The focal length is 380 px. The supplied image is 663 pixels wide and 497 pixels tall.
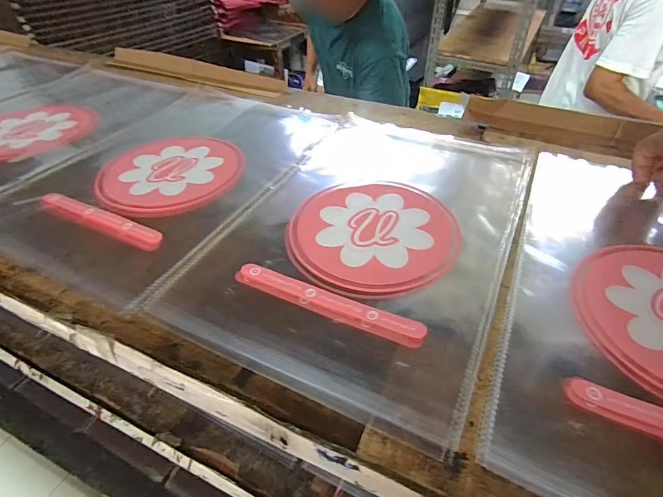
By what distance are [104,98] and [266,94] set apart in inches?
10.03

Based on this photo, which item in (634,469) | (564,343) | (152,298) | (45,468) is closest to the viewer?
(634,469)

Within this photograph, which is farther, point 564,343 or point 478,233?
point 478,233

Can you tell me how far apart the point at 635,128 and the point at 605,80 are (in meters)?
0.954

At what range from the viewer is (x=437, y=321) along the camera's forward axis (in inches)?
11.28

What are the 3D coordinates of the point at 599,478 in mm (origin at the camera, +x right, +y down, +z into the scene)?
(150, 129, 206)

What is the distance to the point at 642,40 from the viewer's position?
3.651 ft

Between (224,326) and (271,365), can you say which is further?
(224,326)

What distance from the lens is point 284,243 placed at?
1.191ft

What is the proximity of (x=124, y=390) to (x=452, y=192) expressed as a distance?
586 mm

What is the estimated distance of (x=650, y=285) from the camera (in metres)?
0.304

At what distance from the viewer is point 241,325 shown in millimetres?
298

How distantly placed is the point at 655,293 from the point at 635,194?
16.9 centimetres

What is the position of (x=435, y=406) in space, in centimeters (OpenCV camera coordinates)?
(6.6, 10.0, 23.7)

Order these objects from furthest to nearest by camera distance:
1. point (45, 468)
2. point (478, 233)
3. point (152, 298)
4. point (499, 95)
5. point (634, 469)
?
point (499, 95) → point (45, 468) → point (478, 233) → point (152, 298) → point (634, 469)

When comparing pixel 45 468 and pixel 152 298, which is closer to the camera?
pixel 152 298

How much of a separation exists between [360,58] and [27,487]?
2045 millimetres

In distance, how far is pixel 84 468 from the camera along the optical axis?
912mm

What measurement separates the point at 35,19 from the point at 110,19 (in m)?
0.429

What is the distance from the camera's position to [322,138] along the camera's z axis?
519 millimetres

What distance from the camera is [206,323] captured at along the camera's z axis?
301 millimetres

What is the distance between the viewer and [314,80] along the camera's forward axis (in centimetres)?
172.3

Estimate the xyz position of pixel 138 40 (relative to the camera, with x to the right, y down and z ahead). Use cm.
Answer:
(-108.6, -117.4, 218.3)
